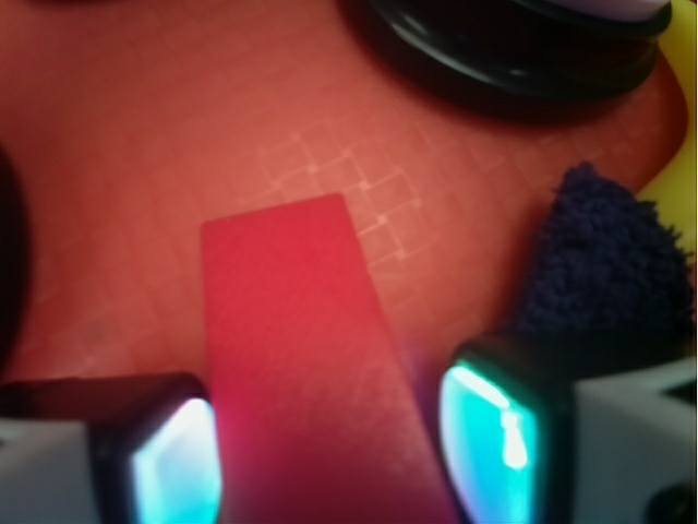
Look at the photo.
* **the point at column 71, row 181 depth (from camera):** 3.1 inches
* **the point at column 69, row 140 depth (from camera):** 3.2 inches
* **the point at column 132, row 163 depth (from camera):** 3.2 inches
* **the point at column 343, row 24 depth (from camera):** 3.6 inches
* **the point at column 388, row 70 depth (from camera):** 3.5 inches
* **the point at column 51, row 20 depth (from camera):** 3.4 inches
